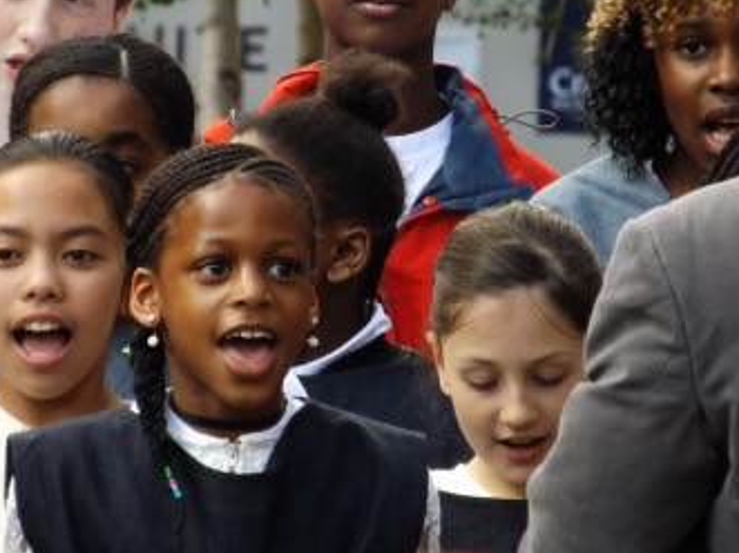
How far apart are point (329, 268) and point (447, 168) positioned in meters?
1.18

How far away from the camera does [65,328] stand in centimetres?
890

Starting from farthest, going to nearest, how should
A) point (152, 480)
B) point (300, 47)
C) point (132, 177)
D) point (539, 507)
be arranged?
point (300, 47) > point (132, 177) > point (152, 480) > point (539, 507)

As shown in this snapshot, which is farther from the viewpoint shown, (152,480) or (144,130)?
(144,130)

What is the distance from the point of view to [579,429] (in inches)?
249

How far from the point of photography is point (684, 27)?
10156 mm

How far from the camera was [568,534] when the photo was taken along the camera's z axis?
20.8 ft

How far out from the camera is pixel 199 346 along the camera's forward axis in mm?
8116

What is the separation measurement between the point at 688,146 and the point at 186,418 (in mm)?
2342

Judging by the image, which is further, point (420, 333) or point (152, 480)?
point (420, 333)

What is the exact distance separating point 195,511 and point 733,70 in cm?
252

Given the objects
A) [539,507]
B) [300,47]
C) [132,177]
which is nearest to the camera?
[539,507]

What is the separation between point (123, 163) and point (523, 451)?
5.30 feet

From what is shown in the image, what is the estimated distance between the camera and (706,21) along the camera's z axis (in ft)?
33.2

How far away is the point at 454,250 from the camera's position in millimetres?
9247

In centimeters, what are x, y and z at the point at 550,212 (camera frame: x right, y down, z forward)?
(32, -11, 948)

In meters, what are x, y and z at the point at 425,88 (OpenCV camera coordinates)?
(0.12, -0.40, 11.27)

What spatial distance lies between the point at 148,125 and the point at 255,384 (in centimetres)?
229

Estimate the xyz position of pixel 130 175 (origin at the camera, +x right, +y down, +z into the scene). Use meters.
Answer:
(-0.45, -0.19, 10.09)

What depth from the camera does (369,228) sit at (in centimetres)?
996

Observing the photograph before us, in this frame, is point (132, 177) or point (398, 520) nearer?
point (398, 520)

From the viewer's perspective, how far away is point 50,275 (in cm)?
902

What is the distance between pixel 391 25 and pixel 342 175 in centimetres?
142
